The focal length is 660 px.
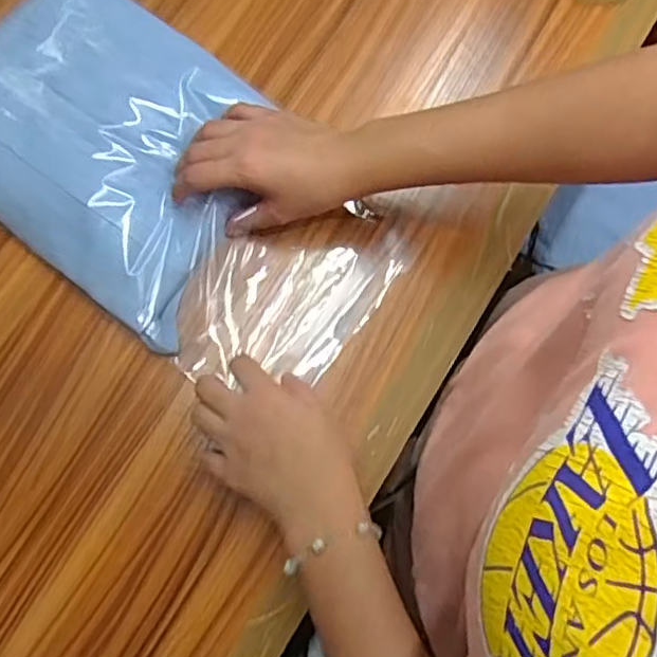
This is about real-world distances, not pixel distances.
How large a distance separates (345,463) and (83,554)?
0.209 m

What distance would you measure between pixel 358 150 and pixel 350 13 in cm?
18.3

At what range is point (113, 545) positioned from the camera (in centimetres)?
46.8

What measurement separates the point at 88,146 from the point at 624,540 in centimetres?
43.8

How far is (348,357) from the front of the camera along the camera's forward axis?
0.496m

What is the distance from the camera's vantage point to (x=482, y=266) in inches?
20.53

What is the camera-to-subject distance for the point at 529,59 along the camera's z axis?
1.848 ft

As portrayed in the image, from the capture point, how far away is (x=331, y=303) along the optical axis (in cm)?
51.1

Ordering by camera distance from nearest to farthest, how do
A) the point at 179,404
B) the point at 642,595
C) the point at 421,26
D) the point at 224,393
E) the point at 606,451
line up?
the point at 642,595, the point at 606,451, the point at 224,393, the point at 179,404, the point at 421,26

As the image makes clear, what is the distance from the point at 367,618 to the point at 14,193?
38.0 centimetres

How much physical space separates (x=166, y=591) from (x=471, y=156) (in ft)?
1.177

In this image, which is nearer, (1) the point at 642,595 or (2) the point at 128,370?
(1) the point at 642,595

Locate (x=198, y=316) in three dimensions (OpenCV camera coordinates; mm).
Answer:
(-100, -9, 503)

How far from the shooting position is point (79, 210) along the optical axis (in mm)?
477

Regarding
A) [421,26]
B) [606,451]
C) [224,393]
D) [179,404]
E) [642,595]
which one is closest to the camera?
[642,595]

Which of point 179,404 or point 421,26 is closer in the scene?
point 179,404

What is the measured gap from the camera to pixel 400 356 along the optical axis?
504 millimetres

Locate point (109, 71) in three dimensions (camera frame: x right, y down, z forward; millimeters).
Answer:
(-167, -196, 494)

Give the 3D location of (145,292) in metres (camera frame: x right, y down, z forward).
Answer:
(-0.135, -0.027, 0.482)

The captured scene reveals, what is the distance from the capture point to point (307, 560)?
0.369 m

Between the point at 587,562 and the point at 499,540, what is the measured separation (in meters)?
0.038

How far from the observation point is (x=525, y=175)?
419mm

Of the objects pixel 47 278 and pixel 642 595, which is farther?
pixel 47 278
